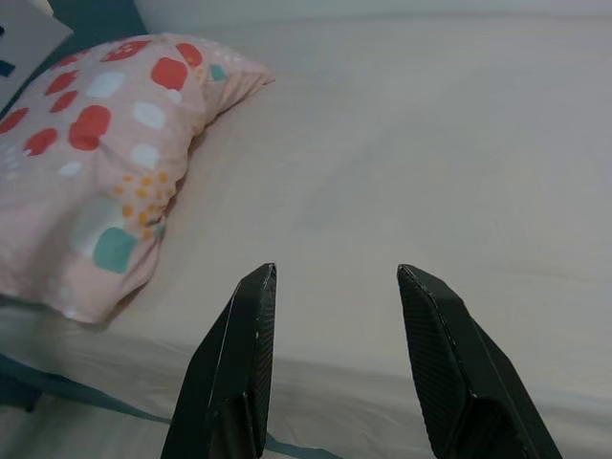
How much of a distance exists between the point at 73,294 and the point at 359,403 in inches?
12.66

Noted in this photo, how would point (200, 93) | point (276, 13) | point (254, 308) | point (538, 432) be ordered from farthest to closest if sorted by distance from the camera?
point (276, 13)
point (200, 93)
point (254, 308)
point (538, 432)

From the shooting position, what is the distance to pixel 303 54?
83.4 cm

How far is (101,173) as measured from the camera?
1.589 feet

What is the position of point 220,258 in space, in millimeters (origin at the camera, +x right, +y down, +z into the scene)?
(-108, 40, 487)

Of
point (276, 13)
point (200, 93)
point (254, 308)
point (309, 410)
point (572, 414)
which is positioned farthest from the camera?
point (276, 13)

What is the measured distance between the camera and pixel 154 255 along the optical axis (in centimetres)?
50.6

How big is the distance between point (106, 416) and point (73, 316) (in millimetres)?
536

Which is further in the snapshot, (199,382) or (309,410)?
(309,410)

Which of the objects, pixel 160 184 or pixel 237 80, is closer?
pixel 160 184

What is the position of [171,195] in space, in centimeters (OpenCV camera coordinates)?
(-19.3, -4.4, 55.7)

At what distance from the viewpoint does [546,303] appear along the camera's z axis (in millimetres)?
387

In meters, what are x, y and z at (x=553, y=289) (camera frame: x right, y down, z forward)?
(0.254, 0.064, 0.397)

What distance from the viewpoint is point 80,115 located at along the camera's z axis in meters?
0.52

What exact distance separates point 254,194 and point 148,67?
0.26 m

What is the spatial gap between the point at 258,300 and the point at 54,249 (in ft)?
1.42

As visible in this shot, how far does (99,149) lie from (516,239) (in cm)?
52.4

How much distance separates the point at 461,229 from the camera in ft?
1.50

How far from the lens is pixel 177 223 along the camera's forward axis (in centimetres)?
55.1

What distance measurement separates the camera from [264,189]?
0.56 metres

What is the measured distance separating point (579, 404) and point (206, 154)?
58.4 cm

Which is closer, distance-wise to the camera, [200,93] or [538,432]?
[538,432]

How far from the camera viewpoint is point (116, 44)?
0.66 metres
